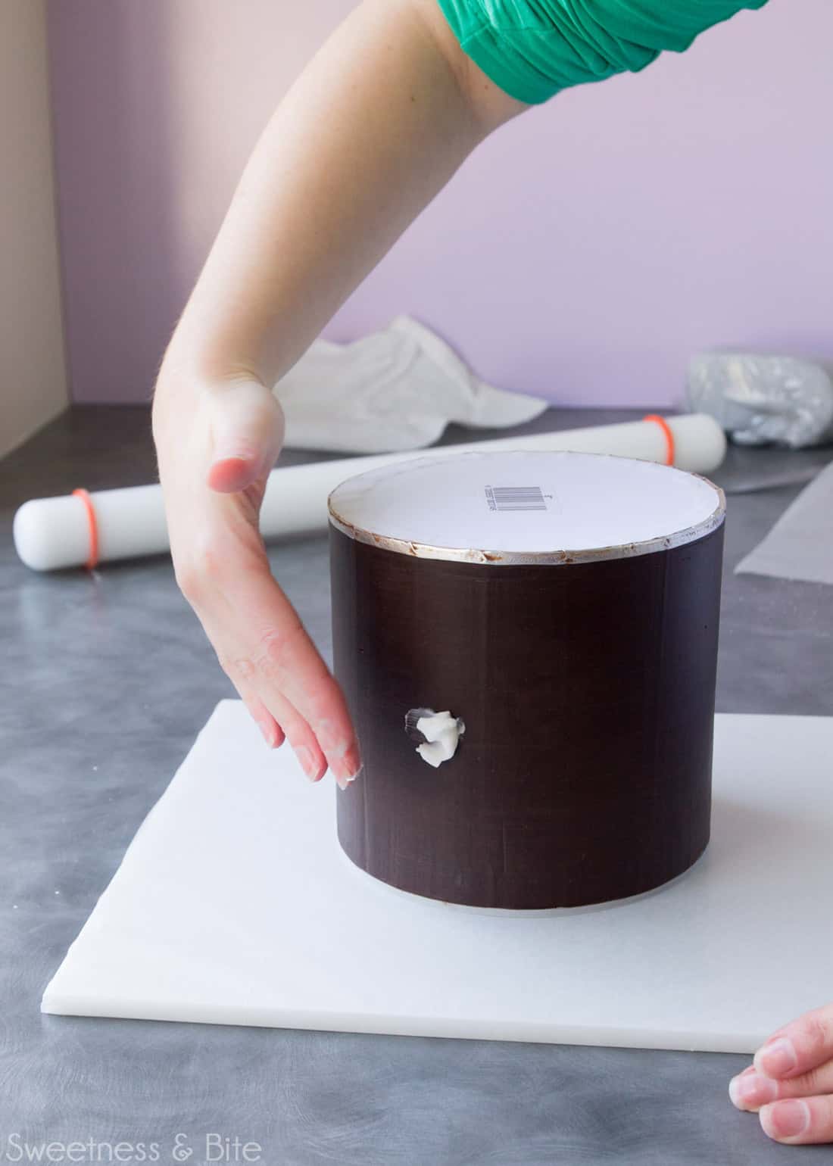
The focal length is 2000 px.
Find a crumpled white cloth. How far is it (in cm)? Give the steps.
Pixel: (388, 393)
Endpoints: (276, 395), (545, 400)
Size in pixels = sqrt((545 - 276)^2 + (400 - 395)^2) = 269 px
True size: about 20.9 cm
Distance from the camera = focal length * true size / size in pixels = 2000 * 20.9 / 269 = 155.4 cm
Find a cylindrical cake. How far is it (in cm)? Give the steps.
Pixel: (528, 675)
Endpoints: (525, 451), (528, 906)
Size in pixels = sqrt((528 - 525)^2 + (906 - 451)^2) = 455 px
True size: about 17.0 cm
Distance from the camera = focal length * true size / size in pixels = 2000 * 17.0 / 455 = 74.7 cm
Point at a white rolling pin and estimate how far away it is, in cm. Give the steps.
Pixel: (312, 489)
Endpoints: (14, 541), (720, 431)
Size in pixels = sqrt((720 - 14)^2 + (541 - 431)^2) = 715 px
True size: about 42.9 cm
Distance from the camera = focal length * true size / size in pixels = 2000 * 42.9 / 715 = 120.0 cm
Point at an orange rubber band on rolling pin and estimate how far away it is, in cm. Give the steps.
Pixel: (91, 525)
Endpoints: (84, 490), (95, 565)
Size in pixels = sqrt((95 - 84)^2 + (565 - 490)^2) = 76 px
True size: about 4.5 cm
Distance from the camera = focal length * true size / size in pixels = 2000 * 4.5 / 76 = 118.4 cm
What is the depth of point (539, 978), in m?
0.732
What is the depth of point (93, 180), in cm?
160.8
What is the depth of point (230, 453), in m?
0.683
